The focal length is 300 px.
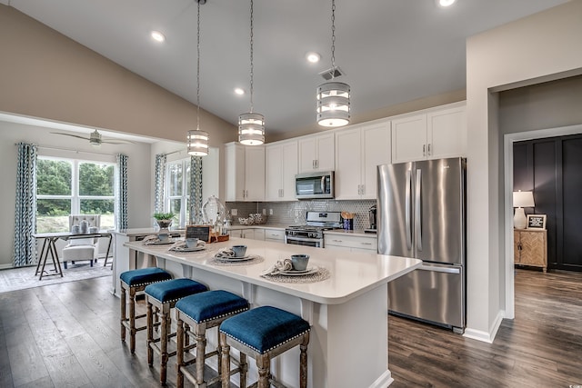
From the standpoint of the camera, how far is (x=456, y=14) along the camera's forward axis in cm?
271

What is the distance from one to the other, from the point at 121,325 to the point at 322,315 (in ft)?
7.62

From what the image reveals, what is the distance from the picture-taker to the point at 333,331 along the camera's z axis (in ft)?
5.54

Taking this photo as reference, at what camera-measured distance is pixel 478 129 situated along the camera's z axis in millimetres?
2926

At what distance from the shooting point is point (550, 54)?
8.46 feet

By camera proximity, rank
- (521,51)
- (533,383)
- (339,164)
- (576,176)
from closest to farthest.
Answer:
(533,383)
(521,51)
(339,164)
(576,176)

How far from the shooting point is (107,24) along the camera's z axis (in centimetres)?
358

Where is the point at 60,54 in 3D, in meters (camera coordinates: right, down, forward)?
(-2.93, -1.77, 3.79)

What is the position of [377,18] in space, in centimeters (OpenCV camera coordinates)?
(83, -167, 285)

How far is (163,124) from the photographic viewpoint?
4836 mm

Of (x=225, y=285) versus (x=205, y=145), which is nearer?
(x=225, y=285)

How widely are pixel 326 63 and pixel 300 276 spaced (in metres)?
2.90

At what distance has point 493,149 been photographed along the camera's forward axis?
3051mm

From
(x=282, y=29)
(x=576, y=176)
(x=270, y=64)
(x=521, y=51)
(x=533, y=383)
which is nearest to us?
(x=533, y=383)

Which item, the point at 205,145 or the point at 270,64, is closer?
the point at 205,145

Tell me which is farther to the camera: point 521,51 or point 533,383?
point 521,51

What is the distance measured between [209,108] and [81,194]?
14.2 feet

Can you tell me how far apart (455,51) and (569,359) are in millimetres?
3014

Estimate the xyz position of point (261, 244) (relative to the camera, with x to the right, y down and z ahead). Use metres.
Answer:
(-0.28, 0.48, 2.81)

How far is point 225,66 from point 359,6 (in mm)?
1989

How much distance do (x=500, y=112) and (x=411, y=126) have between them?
3.18ft

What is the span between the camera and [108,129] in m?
4.16

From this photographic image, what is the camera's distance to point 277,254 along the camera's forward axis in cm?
229
